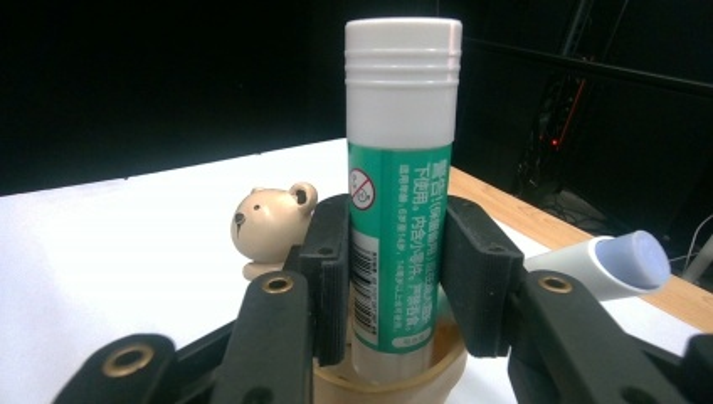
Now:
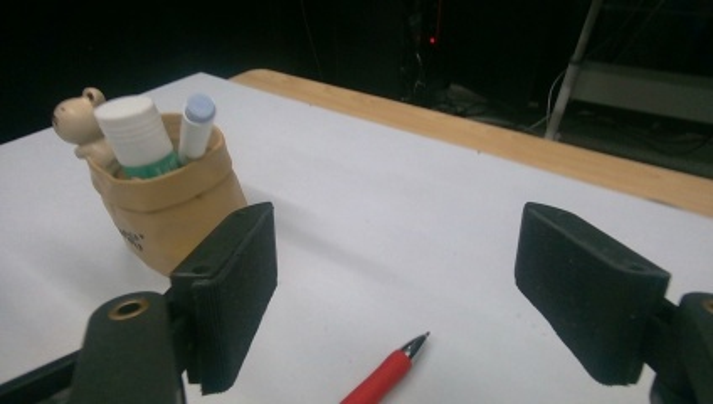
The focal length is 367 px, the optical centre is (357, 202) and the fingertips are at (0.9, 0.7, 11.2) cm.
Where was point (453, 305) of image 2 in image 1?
out of view
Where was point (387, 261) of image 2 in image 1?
out of view
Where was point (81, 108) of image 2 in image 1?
[282, 210]
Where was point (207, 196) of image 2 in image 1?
out of view
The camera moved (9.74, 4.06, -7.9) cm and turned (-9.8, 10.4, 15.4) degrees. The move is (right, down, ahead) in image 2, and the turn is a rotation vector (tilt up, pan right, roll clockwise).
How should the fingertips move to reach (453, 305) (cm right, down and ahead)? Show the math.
Same point in image 1: out of view, so can't triangulate
Depth ≈ 20.9 cm
Right of the camera = (x - centre x) * depth / focal length = (453 - 357) * 20.9 / 367 = 5.5 cm
Down from the camera = (y - centre y) * depth / focal length = (305 - 202) * 20.9 / 367 = 5.9 cm
From the fingertips = (right, down, depth) - fingertips = (5.5, 5.9, 20.9) - (0.9, 0.7, 11.2) = (4.6, 5.2, 9.7) cm
Would closing now pinch that exact spot? no
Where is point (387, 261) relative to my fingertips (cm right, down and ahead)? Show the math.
Same point in image 1: out of view, so can't triangulate
Depth ≈ 23.6 cm
Right of the camera = (x - centre x) * depth / focal length = (387 - 357) * 23.6 / 367 = 1.9 cm
Down from the camera = (y - centre y) * depth / focal length = (261 - 202) * 23.6 / 367 = 3.8 cm
From the fingertips = (right, down, depth) - fingertips = (1.9, 3.8, 23.6) - (0.9, 0.7, 11.2) = (1.0, 3.1, 12.4) cm
Would closing now pinch that exact spot? no
